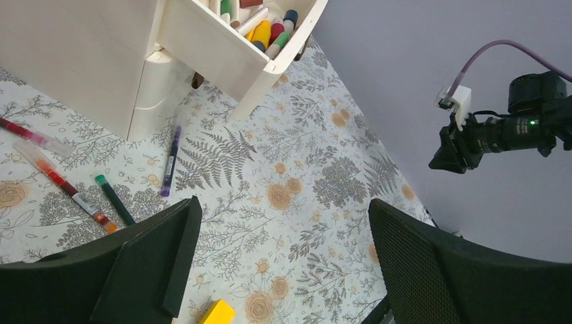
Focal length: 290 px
Would pushing the red pen seen at column 26, row 148 to the left, as seen from the camera, move it toward the purple pen seen at column 179, row 123?
No.

If a laser dot intended for the purple pen seen at column 179, row 123 fell on the red pen seen at column 26, row 148, would the dot be off to the left or right of where it should be?
Left.

